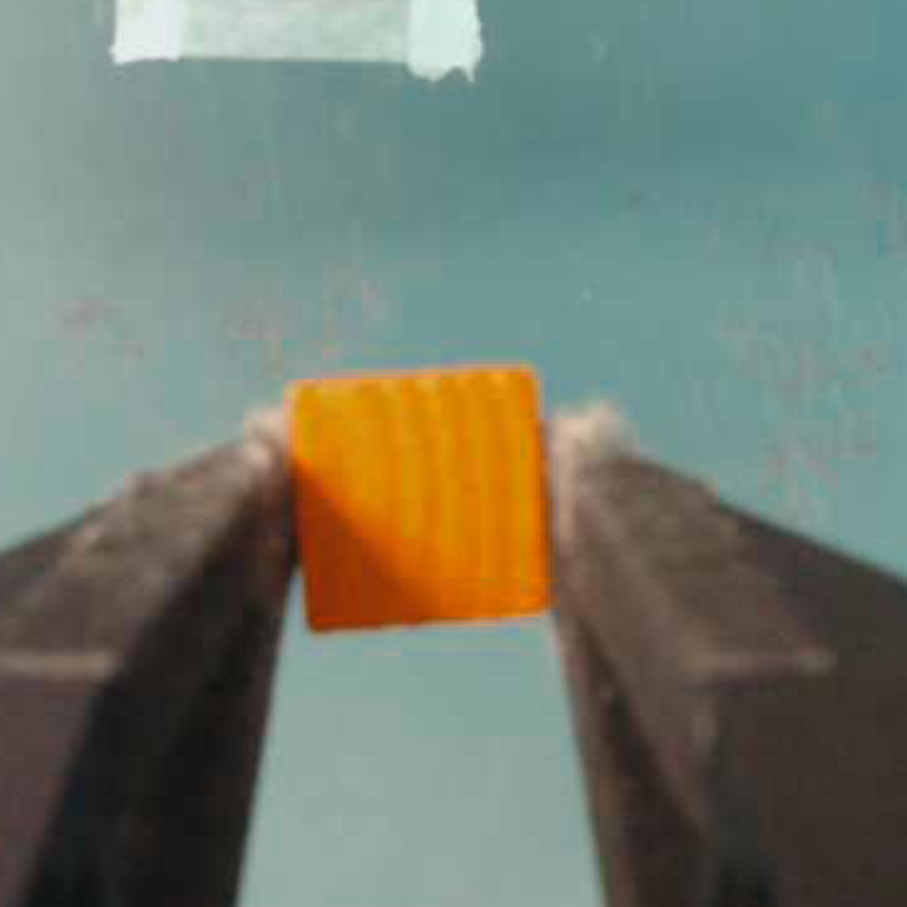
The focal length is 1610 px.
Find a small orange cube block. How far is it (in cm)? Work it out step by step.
Position in the image: (417, 464)
Edge pixels: (294, 506), (544, 487)
Apparent span = sqrt((544 - 294)^2 + (506 - 487)^2) = 251 px
True span: about 2.3 cm
Depth = focal length * true span / apparent span = 1610 * 2.3 / 251 = 14.8 cm
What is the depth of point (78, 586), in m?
0.100
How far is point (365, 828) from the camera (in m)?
0.276
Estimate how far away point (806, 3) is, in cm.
29.3
